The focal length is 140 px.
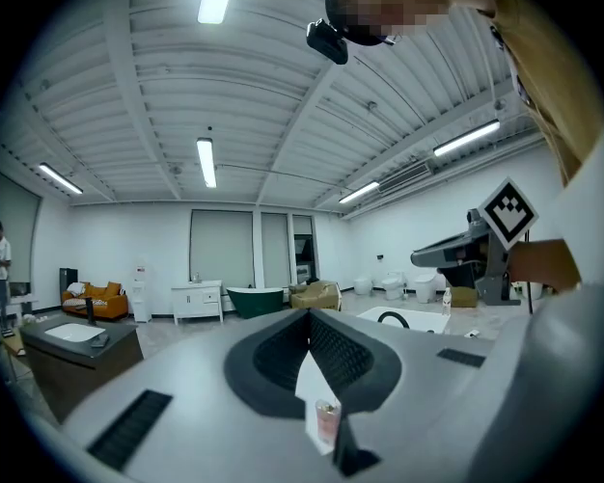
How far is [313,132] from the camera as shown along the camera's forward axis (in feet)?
5.79

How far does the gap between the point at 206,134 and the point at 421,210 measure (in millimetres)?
4455

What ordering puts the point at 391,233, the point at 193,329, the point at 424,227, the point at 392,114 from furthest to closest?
the point at 391,233 → the point at 424,227 → the point at 193,329 → the point at 392,114

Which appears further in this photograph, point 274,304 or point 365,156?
point 274,304

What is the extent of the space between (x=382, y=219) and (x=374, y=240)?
2.251 feet

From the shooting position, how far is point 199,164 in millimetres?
2058

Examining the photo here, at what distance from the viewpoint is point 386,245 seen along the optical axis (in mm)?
3787

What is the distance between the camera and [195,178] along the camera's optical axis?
95.48 inches

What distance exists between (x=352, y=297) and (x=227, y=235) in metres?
3.70

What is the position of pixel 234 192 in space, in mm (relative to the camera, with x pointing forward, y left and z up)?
(3208, 1609, 1175)

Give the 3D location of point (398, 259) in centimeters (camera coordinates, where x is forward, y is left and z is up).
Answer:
(345.2, -259.6, -50.2)

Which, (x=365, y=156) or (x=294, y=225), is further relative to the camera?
(x=294, y=225)

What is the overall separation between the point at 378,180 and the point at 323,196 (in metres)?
1.45

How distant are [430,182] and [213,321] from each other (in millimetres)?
5395

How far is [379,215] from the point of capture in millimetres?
3952

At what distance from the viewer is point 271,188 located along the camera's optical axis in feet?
10.61

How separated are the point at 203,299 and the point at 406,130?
4.63m

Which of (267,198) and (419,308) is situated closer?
(419,308)

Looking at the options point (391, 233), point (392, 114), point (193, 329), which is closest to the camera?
point (392, 114)

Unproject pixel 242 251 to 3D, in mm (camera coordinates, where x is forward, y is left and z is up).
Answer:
(3544, 1506, -248)

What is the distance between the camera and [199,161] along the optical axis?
1.99m

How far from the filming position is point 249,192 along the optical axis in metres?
3.31

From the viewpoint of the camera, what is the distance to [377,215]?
158.08 inches
